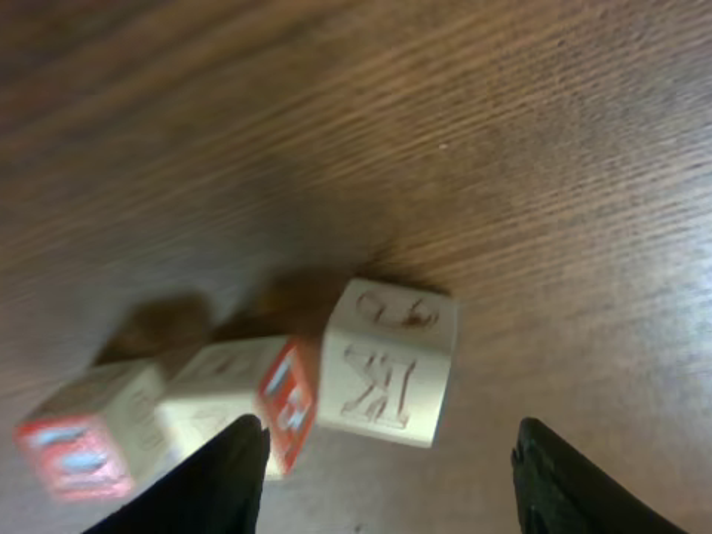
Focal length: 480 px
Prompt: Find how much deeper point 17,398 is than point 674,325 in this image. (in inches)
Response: about 2.6 in

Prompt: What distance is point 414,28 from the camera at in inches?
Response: about 4.5 in

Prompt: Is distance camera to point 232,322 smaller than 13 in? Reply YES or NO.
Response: YES

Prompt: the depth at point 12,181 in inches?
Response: about 6.1 in

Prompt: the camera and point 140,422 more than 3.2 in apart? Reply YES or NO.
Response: YES

